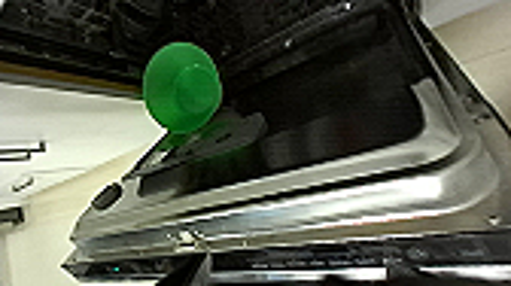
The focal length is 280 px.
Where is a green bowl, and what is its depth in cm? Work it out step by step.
Position in the image: (184, 86)
Opposite edges: (182, 44), (182, 132)
Size in pixels = 132 − 44 = 88 px
True size ≈ 15.0 cm
Distance from the camera = focal length × true size / size in pixels = 280 × 15.0 / 88 = 47.7 cm
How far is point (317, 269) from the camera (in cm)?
22.2
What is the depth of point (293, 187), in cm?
22.9
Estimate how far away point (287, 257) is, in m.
0.236
